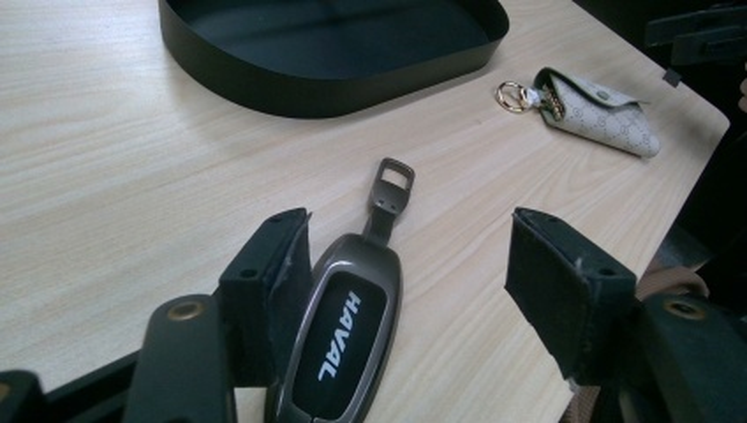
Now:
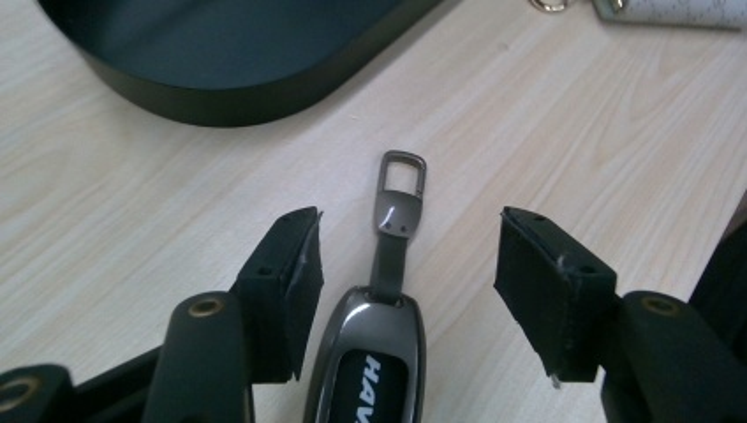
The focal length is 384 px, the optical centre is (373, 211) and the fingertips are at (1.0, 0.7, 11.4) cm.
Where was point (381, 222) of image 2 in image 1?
[376, 199]
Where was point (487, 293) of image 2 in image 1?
[454, 276]
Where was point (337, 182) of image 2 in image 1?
[342, 170]
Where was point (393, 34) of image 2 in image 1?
[400, 89]
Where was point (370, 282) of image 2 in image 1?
[363, 233]
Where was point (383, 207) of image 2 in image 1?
[378, 190]
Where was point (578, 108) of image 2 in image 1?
[530, 173]
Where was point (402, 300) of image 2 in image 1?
[387, 250]
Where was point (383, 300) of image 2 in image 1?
[371, 246]
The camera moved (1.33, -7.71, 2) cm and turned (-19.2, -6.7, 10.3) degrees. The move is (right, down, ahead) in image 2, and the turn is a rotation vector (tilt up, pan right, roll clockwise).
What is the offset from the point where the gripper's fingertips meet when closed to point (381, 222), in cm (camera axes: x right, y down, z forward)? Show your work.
Match in image 1: (376, 199)
Lens distortion: small
Without the rotation = (376, 199) rotated by (19.2, 6.7, -10.3) degrees = (409, 59)
Disparity in y = 59 - 222 = -163 px
Pixels from centre = 59 - 211 = -152 px
Depth = (focal length * move down - pixels from centre * move ahead) / disparity = (384 * (-7.71) - (-152) * 2) / (-163) = (-2960.64 - (-304)) / (-163) = -2656.64 / (-163) = 16.3 cm
Right of the camera = (x - centre x) * depth / focal length = (381 - 373) * 16.3 / 384 = 0.3 cm
Down from the camera = (y - centre y) * depth / focal length = (222 - 211) * 16.3 / 384 = 0.5 cm
Offset = (right, down, depth) - fingertips = (0.3, 0.5, 16.3) - (1.0, 0.7, 11.4) = (-0.7, -0.2, 4.9) cm
If I closed now, would that point be between the fingertips? no
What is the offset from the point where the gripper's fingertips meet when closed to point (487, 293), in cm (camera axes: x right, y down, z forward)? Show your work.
Match in image 1: (454, 276)
Lens distortion: small
Without the rotation = (454, 276) rotated by (19.2, 6.7, -10.3) degrees = (502, 126)
Disparity in y = 126 - 293 = -167 px
Pixels from centre = 126 - 211 = -85 px
Depth = (focal length * move down - pixels from centre * move ahead) / disparity = (384 * (-7.71) - (-85) * 2) / (-167) = (-2960.64 - (-170)) / (-167) = -2790.64 / (-167) = 16.7 cm
Right of the camera = (x - centre x) * depth / focal length = (487 - 373) * 16.7 / 384 = 5.0 cm
Down from the camera = (y - centre y) * depth / focal length = (293 - 211) * 16.7 / 384 = 3.6 cm
Offset = (right, down, depth) - fingertips = (5.0, 3.6, 16.7) - (1.0, 0.7, 11.4) = (4.0, 2.9, 5.3) cm
If I closed now, would that point be between the fingertips? no
